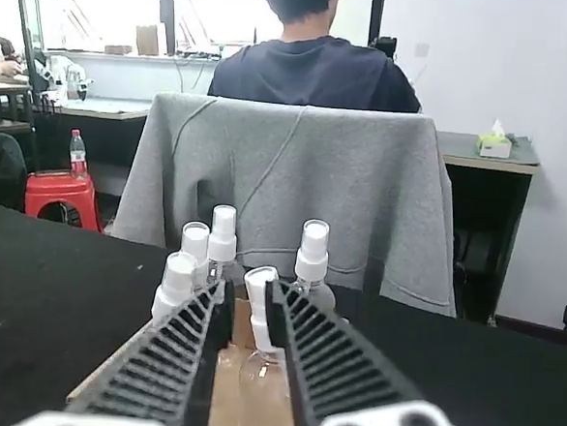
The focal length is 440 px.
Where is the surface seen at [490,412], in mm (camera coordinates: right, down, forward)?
(155, 150, 334)

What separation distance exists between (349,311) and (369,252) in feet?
0.81

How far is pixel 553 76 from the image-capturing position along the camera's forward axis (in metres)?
1.35

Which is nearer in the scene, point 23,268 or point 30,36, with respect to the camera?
point 23,268

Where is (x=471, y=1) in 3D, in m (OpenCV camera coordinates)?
(0.607, -0.683, 1.430)

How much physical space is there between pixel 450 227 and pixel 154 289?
1.409 feet

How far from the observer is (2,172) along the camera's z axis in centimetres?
134.1

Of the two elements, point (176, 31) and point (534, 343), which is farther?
point (176, 31)

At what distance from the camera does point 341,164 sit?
2.102 ft

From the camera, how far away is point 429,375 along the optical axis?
0.37 meters

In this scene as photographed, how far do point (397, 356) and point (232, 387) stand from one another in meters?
0.15

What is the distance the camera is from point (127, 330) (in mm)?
412

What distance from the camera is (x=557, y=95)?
1353mm

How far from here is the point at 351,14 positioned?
165.7 cm

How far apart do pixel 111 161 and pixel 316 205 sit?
1.44 meters

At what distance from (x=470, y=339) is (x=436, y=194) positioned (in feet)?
0.83

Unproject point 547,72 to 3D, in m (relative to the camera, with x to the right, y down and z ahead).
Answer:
(0.809, -0.432, 1.361)

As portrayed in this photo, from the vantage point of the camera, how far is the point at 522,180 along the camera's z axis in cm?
139.0

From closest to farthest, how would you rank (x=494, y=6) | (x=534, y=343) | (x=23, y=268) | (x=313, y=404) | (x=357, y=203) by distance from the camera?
1. (x=313, y=404)
2. (x=534, y=343)
3. (x=23, y=268)
4. (x=357, y=203)
5. (x=494, y=6)

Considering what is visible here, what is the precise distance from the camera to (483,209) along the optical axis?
146.2cm

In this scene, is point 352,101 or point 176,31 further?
point 176,31

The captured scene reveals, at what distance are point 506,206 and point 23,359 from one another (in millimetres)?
1432

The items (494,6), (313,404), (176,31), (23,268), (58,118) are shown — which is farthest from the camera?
(176,31)
